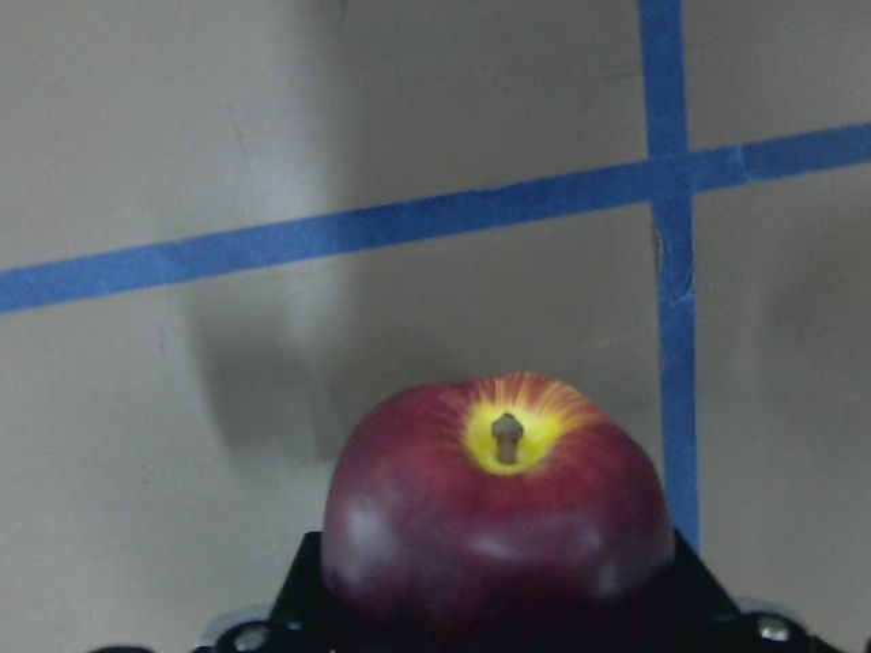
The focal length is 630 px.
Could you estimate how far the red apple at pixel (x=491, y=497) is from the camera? 128 millimeters.
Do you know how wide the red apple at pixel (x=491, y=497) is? It's about 77 millimeters across.
